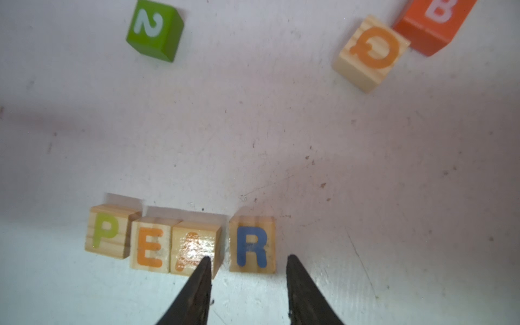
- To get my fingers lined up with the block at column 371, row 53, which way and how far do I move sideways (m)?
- Just about 0.073m right.
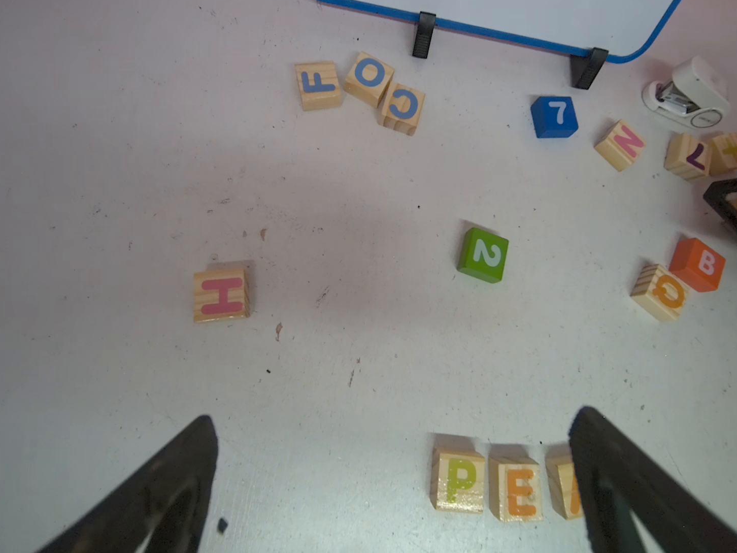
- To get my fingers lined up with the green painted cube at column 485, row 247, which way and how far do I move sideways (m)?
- Just about 0.076m right.
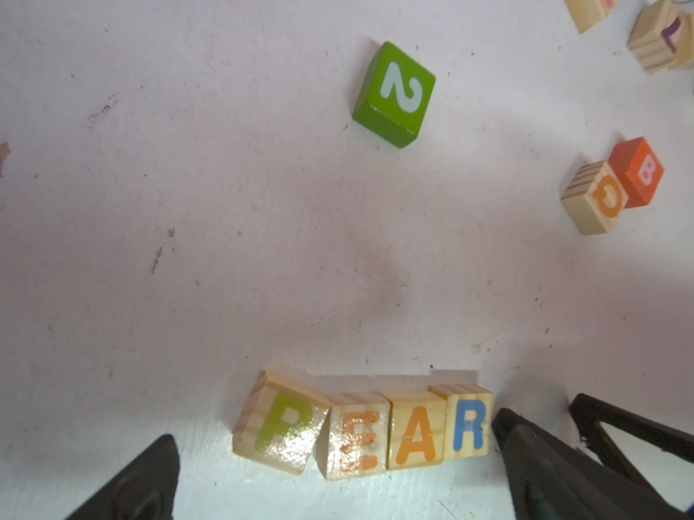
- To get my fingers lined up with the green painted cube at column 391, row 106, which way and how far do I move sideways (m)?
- Just about 0.028m right.
